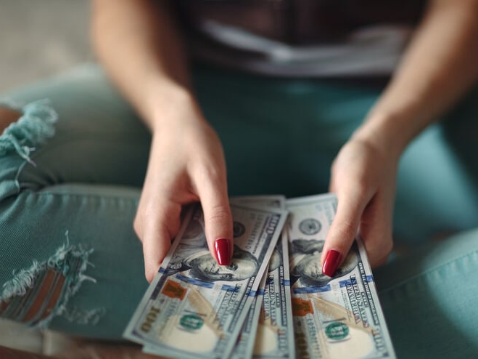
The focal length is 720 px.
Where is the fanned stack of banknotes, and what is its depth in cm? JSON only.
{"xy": [265, 294], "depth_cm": 55.7}
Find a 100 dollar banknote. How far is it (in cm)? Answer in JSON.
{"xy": [334, 300], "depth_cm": 55.7}
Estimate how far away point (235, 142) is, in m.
0.764
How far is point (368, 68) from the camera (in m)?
0.798
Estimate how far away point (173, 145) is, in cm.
59.7
